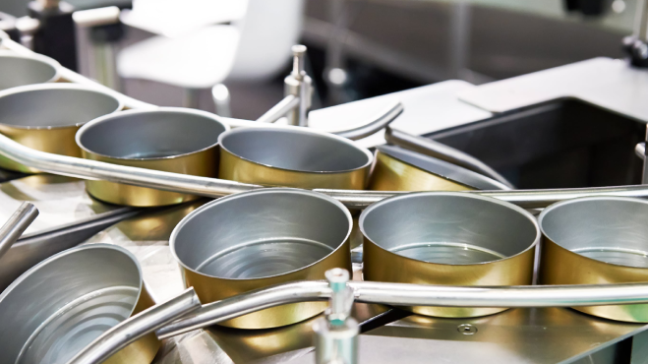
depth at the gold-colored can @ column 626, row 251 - 22.4 inches
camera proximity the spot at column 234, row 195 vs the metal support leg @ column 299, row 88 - the spot at column 234, row 195
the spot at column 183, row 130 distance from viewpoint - 27.0 inches
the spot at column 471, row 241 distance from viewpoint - 22.7 inches
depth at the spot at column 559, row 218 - 22.2 inches
